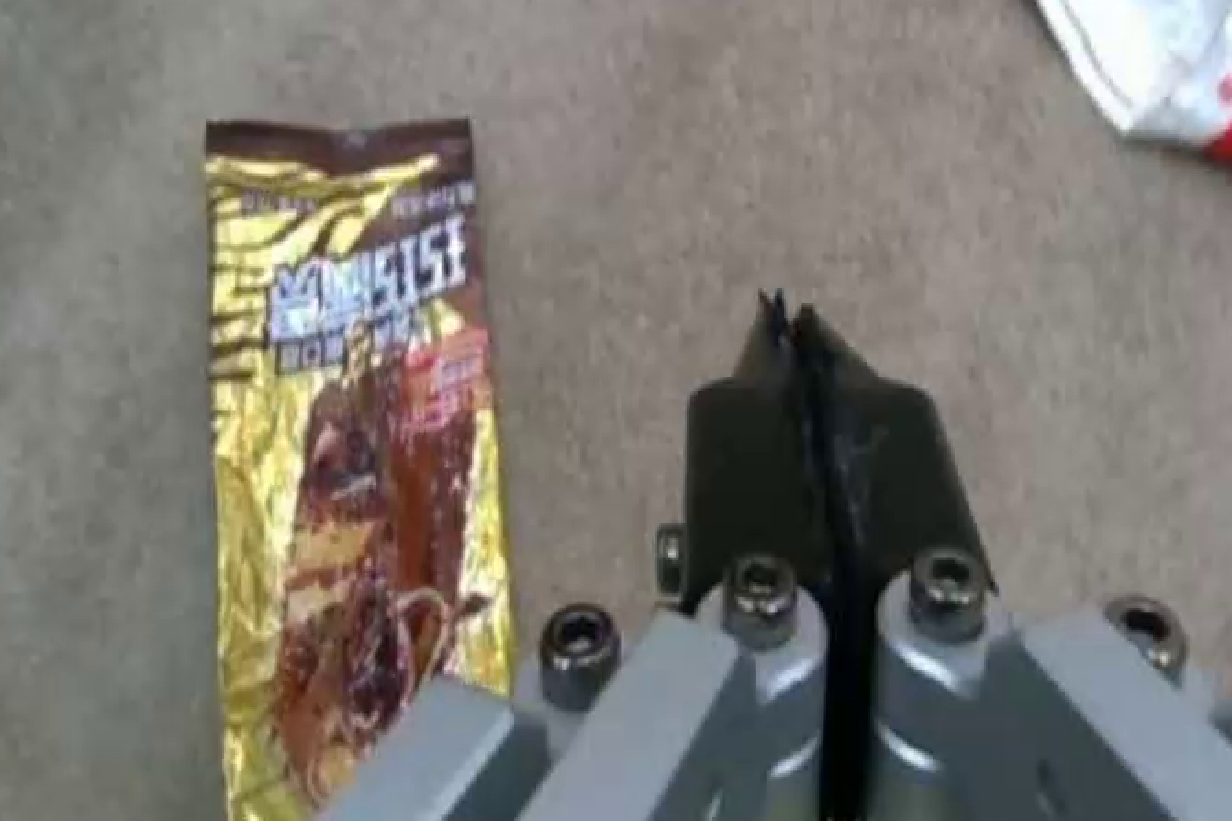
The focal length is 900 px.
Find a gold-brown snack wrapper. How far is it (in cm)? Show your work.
Position in the image: (355, 423)
Endpoints: (217, 514), (499, 506)
Size in the image = √((499 - 217)² + (514 - 506)²) = 282 px
True size ≈ 7.0 cm
Distance = focal length × true size / size in the image = 900 × 7.0 / 282 = 22.3 cm
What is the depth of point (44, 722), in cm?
21.3
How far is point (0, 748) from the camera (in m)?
0.210
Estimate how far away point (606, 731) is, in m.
0.073
